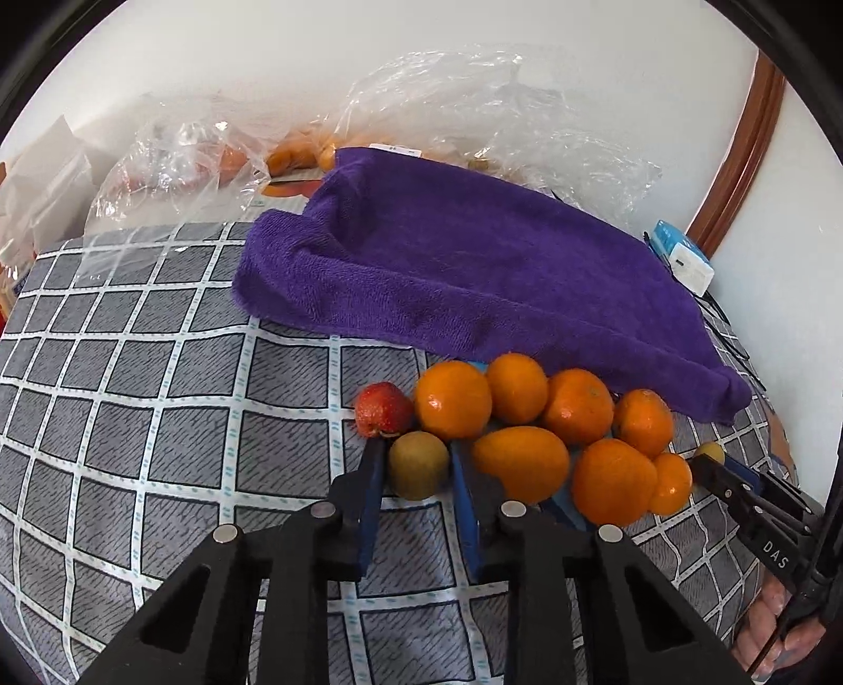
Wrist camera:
Ranking the brownish-green round fruit seen at 420,457 and the purple towel seen at 446,260 by distance from the camera, which comes out farther? -> the purple towel
Width of the small red fruit seen at 382,408 please. -> 0.9 inches
